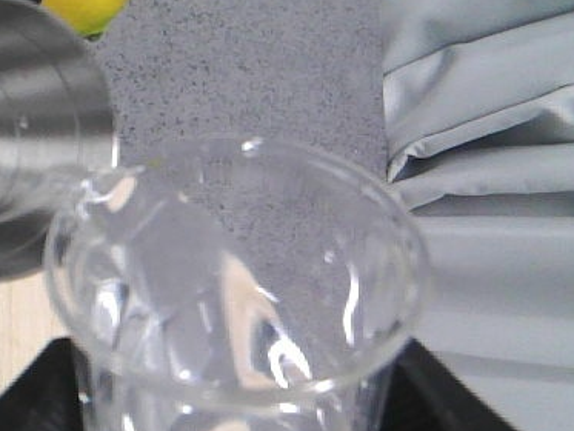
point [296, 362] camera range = 13 cm
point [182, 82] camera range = 40 cm
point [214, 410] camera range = 9 cm
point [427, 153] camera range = 57 cm
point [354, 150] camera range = 55 cm
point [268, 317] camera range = 14 cm
